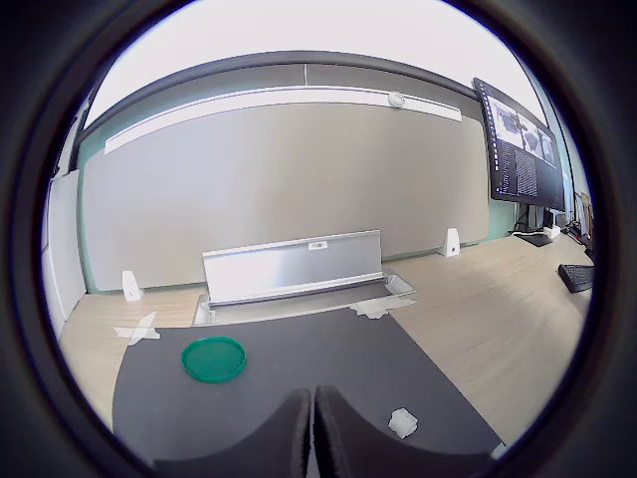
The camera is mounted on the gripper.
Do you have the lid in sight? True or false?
true
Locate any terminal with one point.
402,421
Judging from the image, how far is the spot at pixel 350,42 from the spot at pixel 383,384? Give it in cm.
57
